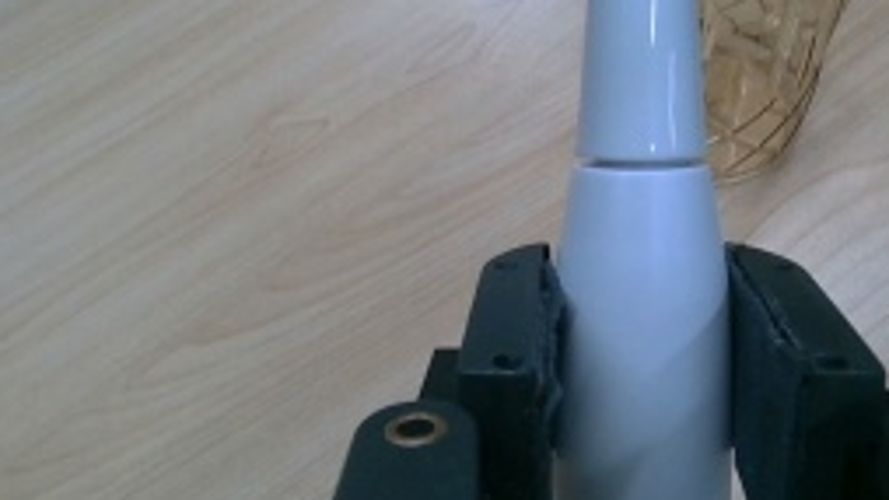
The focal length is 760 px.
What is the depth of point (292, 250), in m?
0.268
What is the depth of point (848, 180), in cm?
26.3
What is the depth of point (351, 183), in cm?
28.1
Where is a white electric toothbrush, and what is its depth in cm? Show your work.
Location: (645, 424)
Edges: (558, 265), (722, 265)
Span in pixels = 722 − 558 = 164 px
Actual span ≈ 2.0 cm
Distance from the camera = focal length × actual span / span in pixels = 760 × 2.0 / 164 = 9.3 cm
